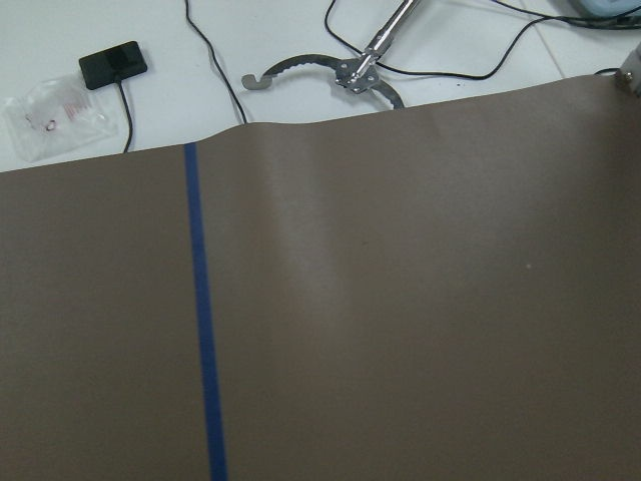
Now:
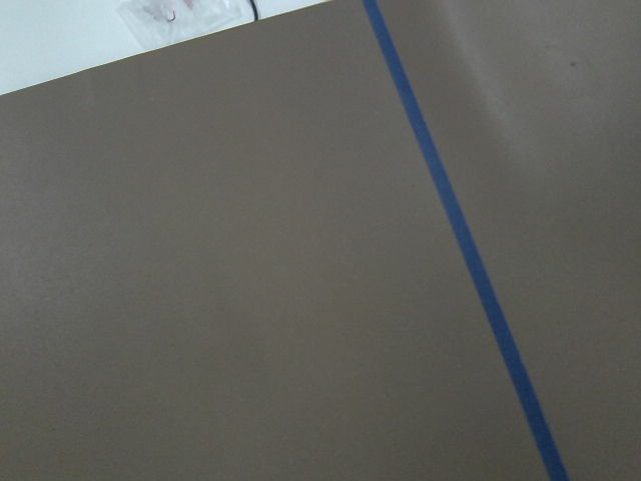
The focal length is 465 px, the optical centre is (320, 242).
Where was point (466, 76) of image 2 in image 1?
[259, 243]
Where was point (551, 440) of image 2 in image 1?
out of view
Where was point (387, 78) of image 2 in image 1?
[184, 235]
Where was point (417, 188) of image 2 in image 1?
[180, 357]
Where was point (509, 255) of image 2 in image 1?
[252, 444]
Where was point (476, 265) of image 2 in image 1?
[216, 452]
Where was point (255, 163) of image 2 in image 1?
[32, 308]
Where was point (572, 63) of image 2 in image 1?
[362, 242]
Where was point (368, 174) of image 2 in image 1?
[137, 335]
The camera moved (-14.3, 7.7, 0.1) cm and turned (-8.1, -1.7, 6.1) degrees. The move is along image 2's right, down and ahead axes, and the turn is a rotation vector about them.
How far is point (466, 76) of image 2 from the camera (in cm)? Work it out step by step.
Match in image 1: (259, 243)
Lens distortion: small
Corrected for the turn = (259, 243) rotated by (8.1, 1.7, -6.1) degrees = (269, 183)
Parallax in x = 269 − 466 = -197 px
Pixels from centre = 269 − 320 = -51 px
Depth = (focal length × move right − pixels from centre × move ahead) ÷ parallax = (465 × (-14.3) − (-51) × 0.1) ÷ (-197) = (-6649.5 − (-5.1)) ÷ (-197) = -6644.4 ÷ (-197) = 33.7 cm
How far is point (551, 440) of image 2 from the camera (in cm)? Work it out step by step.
Match in image 1: out of view, so can't triangulate
Estimated depth ≈ 26.6 cm
